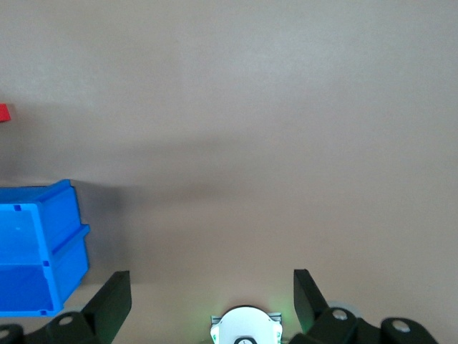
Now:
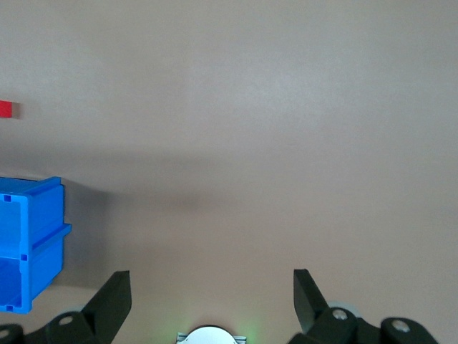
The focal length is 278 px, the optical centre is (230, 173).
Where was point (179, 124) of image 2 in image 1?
[178, 105]
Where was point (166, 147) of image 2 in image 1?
[169, 132]
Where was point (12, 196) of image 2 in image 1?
[21, 204]
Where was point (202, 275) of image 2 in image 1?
[227, 258]
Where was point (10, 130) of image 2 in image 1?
[11, 139]
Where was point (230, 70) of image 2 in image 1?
[223, 37]
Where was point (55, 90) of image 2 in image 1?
[46, 90]
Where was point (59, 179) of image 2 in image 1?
[68, 181]
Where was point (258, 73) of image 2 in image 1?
[254, 35]
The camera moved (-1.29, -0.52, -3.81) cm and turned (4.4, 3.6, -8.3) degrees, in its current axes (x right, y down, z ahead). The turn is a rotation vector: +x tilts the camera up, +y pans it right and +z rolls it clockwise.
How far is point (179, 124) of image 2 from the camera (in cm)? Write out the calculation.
Match in image 1: (178, 105)
Lens distortion: small
Corrected for the turn = (178, 105) rotated by (-4.4, -3.6, 8.3) degrees = (170, 119)
Shift in x = 170 − 179 = -9 px, too small to triangulate
Estimated depth ≈ 62.9 cm
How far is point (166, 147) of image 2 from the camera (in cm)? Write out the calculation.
Match in image 1: (169, 132)
Lens distortion: small
Corrected for the turn = (169, 132) rotated by (-4.4, -3.6, 8.3) degrees = (156, 143)
Shift in x = 156 − 166 = -10 px
Pixels from centre = 156 − 230 = -74 px
Depth = (focal length × move right − pixels from centre × move ahead) ÷ shift = (278 × (-1.29) − (-74) × (-3.81)) ÷ (-10) = (-358.62 − 281.94) ÷ (-10) = -640.56 ÷ (-10) = 64.1 cm
